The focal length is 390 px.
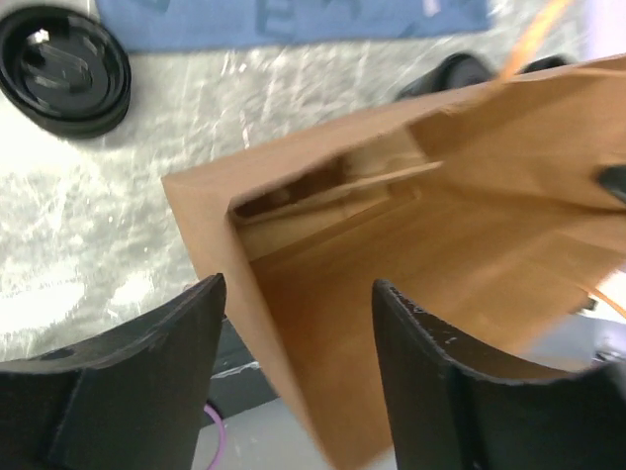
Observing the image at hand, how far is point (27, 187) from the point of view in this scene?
0.351 metres

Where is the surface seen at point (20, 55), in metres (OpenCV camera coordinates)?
(-0.213, -0.130, 0.280)

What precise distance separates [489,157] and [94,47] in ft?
1.072

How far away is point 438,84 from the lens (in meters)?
0.408

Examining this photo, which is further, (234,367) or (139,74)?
(234,367)

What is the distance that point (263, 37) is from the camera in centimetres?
42.0

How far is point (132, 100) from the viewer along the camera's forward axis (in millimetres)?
378

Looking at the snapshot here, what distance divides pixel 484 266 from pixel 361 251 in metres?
0.113

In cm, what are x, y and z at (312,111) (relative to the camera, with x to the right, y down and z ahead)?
(-0.1, -14.5, 45.6)

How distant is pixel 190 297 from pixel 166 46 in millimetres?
352

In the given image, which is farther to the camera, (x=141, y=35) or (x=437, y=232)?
(x=141, y=35)

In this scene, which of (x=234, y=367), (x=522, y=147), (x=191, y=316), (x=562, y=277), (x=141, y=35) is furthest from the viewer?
(x=234, y=367)

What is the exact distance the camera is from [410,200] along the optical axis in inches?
16.07

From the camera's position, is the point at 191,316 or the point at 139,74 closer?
the point at 191,316

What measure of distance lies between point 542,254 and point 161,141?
35.3cm

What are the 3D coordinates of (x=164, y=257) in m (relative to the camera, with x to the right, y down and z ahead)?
(-0.156, 0.024, 0.407)

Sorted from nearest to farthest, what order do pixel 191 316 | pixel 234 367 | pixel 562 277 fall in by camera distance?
pixel 191 316 → pixel 562 277 → pixel 234 367

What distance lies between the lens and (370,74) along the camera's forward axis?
1.586 ft

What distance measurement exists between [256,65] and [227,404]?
0.384 metres

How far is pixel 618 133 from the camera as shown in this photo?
8.91 inches

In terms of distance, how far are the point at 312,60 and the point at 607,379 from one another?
0.469 metres

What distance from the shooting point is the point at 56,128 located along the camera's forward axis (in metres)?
0.312

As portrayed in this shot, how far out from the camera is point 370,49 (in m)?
0.480
